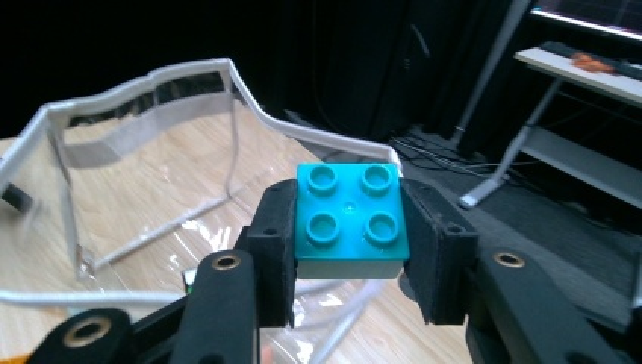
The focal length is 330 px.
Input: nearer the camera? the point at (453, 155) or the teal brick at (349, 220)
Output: teal brick at (349, 220)
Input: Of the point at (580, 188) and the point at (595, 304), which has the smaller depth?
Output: point at (595, 304)
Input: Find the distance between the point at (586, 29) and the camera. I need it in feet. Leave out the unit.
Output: 4.6
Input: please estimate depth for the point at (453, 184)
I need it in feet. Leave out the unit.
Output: 5.8
